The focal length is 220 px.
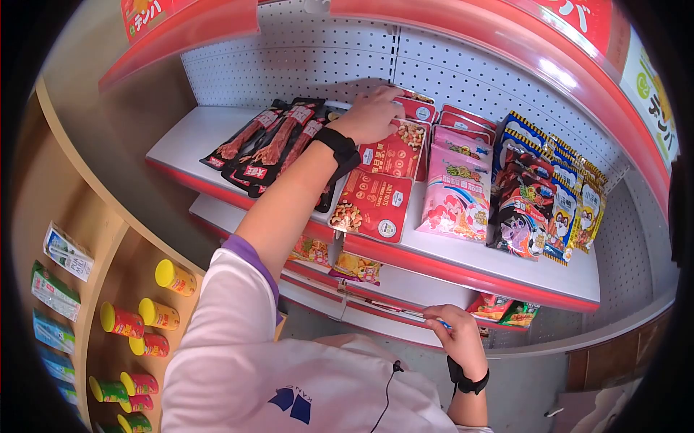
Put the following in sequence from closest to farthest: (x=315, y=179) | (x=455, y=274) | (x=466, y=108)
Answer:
1. (x=315, y=179)
2. (x=455, y=274)
3. (x=466, y=108)

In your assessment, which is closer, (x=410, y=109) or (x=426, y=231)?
(x=426, y=231)

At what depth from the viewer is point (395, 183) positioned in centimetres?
38.0

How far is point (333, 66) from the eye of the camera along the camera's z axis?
40.2 cm

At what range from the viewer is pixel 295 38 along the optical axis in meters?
0.36

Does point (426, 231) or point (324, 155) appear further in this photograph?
point (426, 231)

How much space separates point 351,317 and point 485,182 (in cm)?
102.4

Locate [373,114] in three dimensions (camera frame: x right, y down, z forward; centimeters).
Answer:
(3.8, -14.3, 29.9)

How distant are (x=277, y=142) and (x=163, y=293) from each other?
0.54m

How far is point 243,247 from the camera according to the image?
22.2 cm

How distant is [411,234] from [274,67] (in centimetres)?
49.2

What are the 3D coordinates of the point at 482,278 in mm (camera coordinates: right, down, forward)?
(223, 110, 306)

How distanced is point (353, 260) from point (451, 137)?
38.4cm

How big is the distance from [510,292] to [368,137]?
36.5 centimetres

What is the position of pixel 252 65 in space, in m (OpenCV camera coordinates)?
(-0.248, -0.383, 0.444)

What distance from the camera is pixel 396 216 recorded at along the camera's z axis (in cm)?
35.1

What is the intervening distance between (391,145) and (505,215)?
24.1 cm

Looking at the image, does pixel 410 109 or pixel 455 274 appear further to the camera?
pixel 410 109

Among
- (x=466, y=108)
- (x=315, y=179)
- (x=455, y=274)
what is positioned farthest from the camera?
(x=466, y=108)

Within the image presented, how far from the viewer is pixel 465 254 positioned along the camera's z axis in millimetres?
315

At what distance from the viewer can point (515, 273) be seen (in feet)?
0.95

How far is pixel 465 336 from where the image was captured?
0.26 meters

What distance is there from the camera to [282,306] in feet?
4.23
